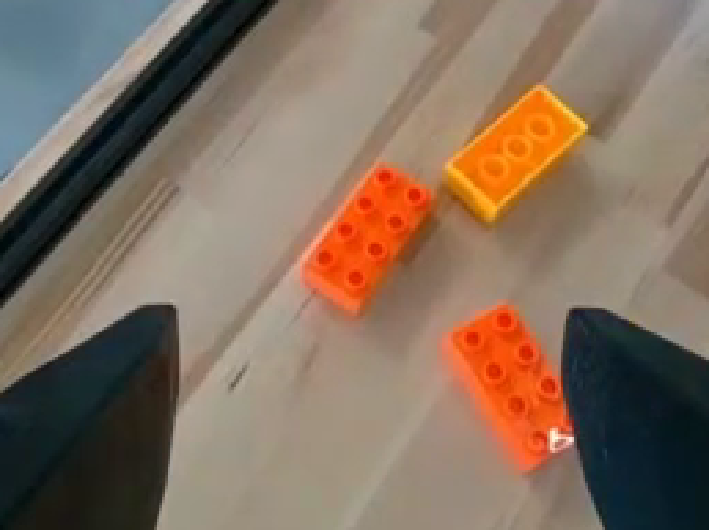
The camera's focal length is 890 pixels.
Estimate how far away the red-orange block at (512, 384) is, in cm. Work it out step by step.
Actual size: about 6.3 cm
Edge pixels: (472, 318), (554, 452)
Apparent size = sqrt((554 - 472)^2 + (452 - 318)^2) = 157 px
Distance = focal length * actual size / apparent size = 890 * 6.3 / 157 = 35.7 cm
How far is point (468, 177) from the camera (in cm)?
41.3
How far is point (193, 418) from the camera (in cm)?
38.5
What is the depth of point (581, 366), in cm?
10.3
